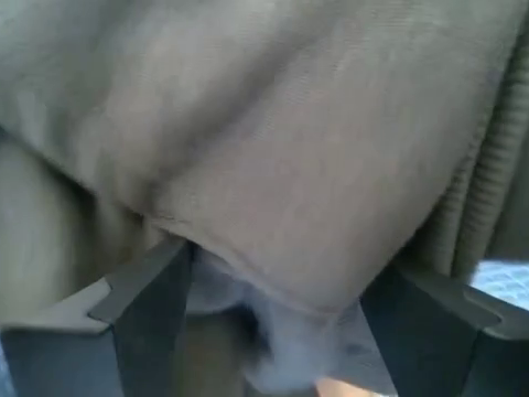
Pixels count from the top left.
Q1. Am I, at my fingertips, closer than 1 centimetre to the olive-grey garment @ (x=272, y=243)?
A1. nope

